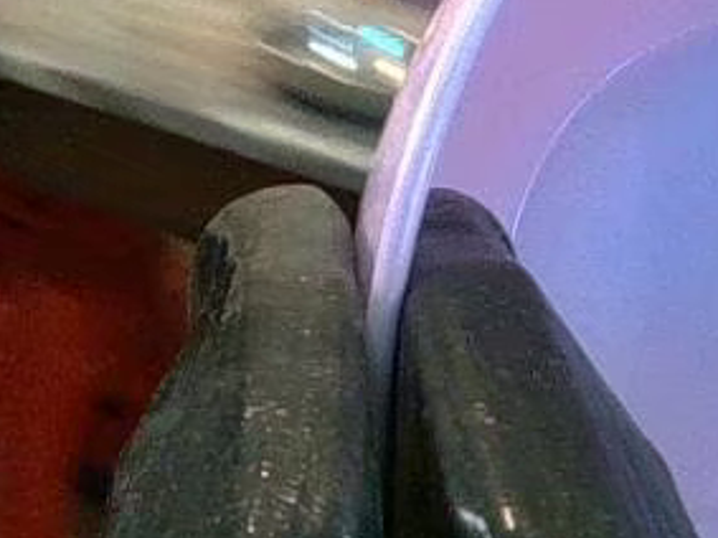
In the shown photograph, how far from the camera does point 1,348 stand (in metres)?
0.859

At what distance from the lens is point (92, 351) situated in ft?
2.923

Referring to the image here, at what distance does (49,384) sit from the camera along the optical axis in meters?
0.878

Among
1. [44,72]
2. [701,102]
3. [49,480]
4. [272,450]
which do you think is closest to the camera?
[272,450]

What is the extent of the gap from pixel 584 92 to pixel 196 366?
0.075 metres

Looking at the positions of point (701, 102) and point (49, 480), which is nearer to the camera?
point (701, 102)

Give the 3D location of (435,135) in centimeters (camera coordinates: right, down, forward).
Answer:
(0.5, -1.0, 7.6)

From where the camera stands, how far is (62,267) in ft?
2.957

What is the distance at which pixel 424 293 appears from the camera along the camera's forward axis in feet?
0.246

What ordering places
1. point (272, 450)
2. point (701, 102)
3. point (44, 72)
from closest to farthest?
1. point (272, 450)
2. point (701, 102)
3. point (44, 72)

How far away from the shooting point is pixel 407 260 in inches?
3.04

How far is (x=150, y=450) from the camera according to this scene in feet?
0.206

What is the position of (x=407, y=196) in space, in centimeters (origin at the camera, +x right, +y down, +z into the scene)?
(0.3, -0.5, 7.6)

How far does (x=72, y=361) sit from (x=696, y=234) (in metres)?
0.804

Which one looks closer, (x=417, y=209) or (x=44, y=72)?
(x=417, y=209)

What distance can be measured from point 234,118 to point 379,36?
180 millimetres

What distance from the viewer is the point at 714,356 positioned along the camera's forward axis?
143 millimetres

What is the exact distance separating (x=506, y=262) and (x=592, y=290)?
0.187ft

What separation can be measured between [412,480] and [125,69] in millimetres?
585

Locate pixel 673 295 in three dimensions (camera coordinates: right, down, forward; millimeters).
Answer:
(40, 3, 138)

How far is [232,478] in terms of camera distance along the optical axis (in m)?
0.059

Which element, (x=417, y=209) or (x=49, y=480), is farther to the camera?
(x=49, y=480)
